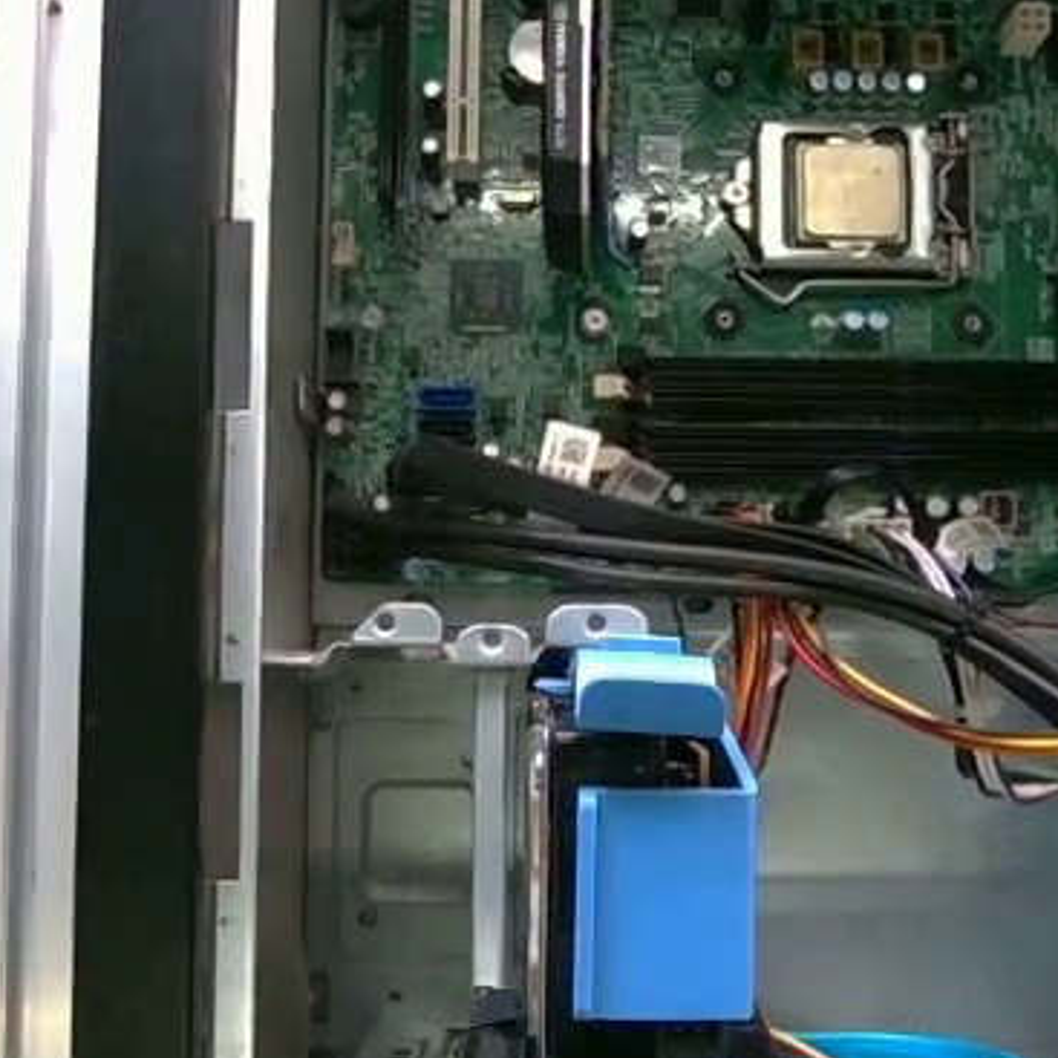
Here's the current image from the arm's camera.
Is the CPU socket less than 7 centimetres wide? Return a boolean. true
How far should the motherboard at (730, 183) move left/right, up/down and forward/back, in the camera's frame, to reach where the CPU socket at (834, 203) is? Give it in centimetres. right by 3 centimetres; down by 1 centimetre; back by 0 centimetres
